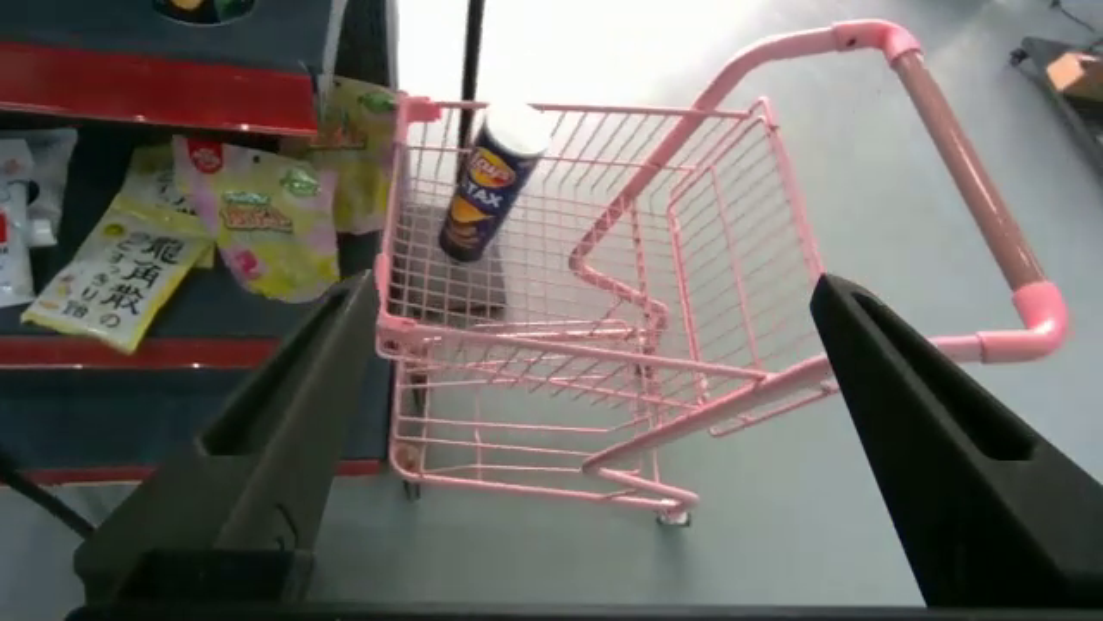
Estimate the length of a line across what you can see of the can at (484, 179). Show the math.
Real span ~ 6.1 cm
Endpoints: (464, 171), (520, 194)
Span in pixels = sqrt((520 - 464)**2 + (194 - 171)**2) = 61 px
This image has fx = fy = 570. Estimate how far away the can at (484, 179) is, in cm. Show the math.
Distance from the camera = focal length * real span / span in pixels = 570 * 6.1 / 61 = 57.0 cm
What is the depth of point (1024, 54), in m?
2.471
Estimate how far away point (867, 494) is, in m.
1.375
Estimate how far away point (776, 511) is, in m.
1.310
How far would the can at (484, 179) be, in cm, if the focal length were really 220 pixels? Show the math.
Distance from the camera = focal length * real span / span in pixels = 220 * 6.1 / 61 = 22.0 cm
